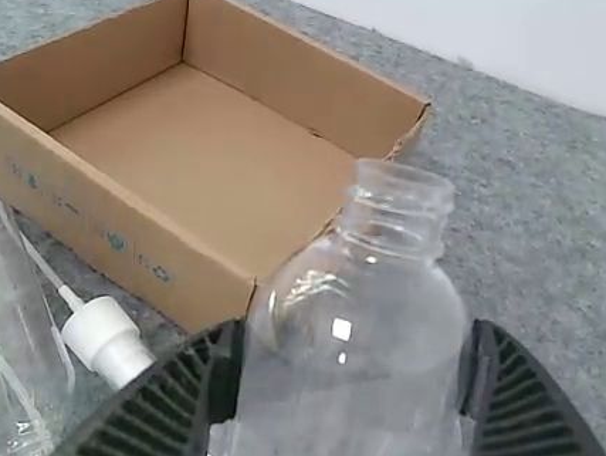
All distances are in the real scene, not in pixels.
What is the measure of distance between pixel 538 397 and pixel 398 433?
0.03 metres

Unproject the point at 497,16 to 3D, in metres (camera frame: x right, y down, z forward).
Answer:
(0.136, -0.148, 0.439)

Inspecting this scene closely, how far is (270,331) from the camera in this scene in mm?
124

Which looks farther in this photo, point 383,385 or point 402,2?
point 402,2

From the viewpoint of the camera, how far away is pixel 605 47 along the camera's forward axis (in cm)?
42.6

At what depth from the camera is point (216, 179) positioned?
12.92 inches

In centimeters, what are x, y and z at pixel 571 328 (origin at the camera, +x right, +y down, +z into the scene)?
(12.9, 4.8, 30.4)

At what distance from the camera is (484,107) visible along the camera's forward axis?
0.43 meters

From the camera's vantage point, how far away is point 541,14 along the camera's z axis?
0.43m

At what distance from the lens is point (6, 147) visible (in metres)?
0.25

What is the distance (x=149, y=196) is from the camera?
0.31 meters

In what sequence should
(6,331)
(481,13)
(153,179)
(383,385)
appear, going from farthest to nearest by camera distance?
(481,13), (153,179), (6,331), (383,385)

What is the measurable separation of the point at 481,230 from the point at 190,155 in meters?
0.16

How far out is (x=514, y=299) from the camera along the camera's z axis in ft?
1.02

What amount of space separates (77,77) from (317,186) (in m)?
0.13

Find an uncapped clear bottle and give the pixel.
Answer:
(356, 334)

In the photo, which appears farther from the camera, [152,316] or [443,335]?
[152,316]

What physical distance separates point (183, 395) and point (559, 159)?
361 mm
